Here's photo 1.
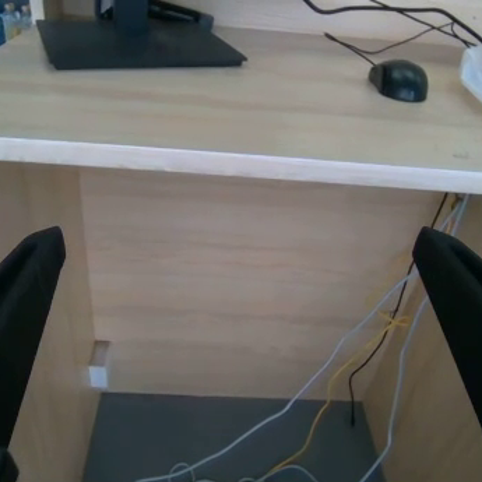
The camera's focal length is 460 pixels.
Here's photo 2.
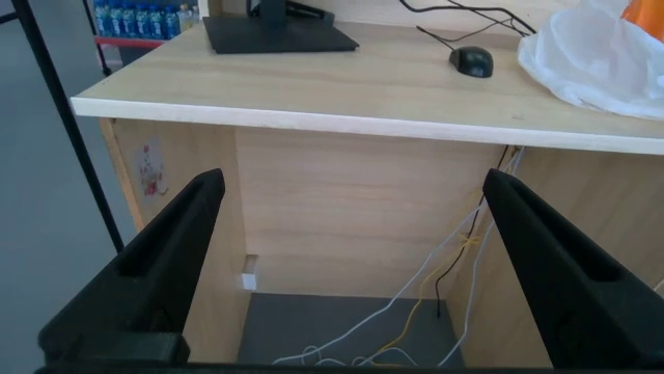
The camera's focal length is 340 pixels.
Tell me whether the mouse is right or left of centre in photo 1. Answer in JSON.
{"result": "right"}
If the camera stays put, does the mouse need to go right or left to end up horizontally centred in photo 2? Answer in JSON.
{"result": "left"}
